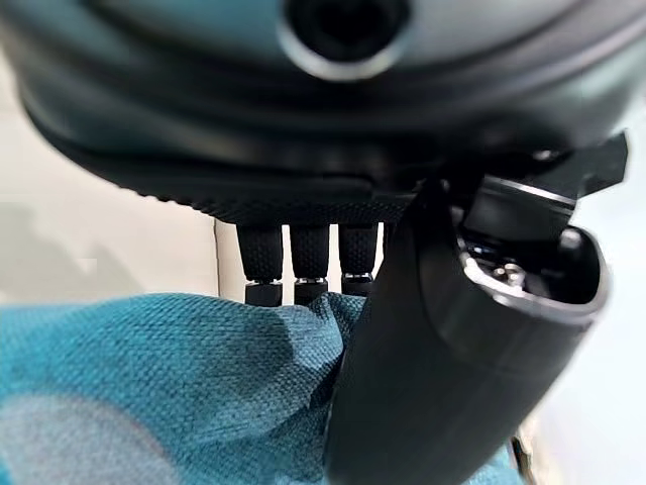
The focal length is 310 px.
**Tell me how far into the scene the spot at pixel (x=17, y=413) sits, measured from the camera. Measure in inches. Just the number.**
3.0

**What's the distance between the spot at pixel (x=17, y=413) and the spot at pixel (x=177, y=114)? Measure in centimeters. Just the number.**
8.8

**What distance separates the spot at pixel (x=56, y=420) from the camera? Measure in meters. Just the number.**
0.079

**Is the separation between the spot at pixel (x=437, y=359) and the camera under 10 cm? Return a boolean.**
true

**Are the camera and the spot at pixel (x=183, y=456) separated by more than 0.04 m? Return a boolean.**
true

